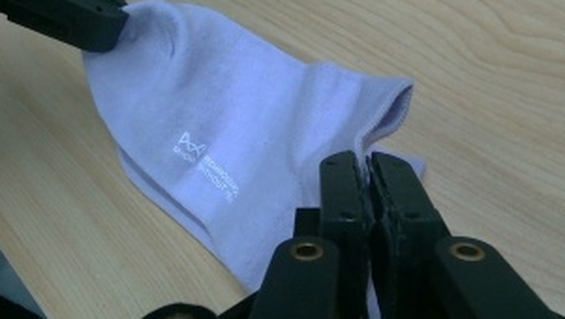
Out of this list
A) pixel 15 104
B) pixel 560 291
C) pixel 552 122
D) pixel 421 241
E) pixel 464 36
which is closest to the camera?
pixel 421 241

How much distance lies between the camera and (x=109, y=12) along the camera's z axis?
7.05 inches

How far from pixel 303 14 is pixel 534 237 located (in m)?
0.170

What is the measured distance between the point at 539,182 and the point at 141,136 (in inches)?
6.83

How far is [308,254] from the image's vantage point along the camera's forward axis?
7.2cm

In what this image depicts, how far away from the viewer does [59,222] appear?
212 mm

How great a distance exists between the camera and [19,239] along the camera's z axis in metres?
0.213

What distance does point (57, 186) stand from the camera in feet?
0.730

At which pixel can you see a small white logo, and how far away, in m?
(188, 143), 0.186 m

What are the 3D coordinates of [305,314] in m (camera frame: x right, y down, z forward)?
(0.003, 0.021, 0.056)

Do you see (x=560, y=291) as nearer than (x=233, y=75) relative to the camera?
Yes

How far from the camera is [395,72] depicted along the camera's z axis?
205 mm

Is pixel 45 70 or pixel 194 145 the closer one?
pixel 194 145

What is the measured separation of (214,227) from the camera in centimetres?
17.4

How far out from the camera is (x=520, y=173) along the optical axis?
6.52 inches

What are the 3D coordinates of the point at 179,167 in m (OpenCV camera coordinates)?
(-0.045, 0.004, 0.185)

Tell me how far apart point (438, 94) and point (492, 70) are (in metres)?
0.030

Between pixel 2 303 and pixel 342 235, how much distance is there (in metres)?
0.319
